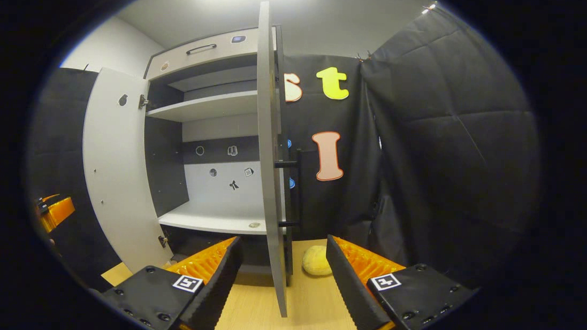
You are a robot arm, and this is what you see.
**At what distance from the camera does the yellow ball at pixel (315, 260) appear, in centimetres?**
The depth is 60.0 centimetres.

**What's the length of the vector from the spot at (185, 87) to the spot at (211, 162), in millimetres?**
Best guess: 393 millimetres.

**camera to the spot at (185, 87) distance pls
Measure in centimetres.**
Close to 54.8 centimetres.

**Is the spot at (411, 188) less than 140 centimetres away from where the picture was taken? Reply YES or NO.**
YES

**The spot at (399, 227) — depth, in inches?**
The spot at (399, 227) sits about 29.7 inches away.

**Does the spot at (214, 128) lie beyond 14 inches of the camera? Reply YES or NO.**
YES

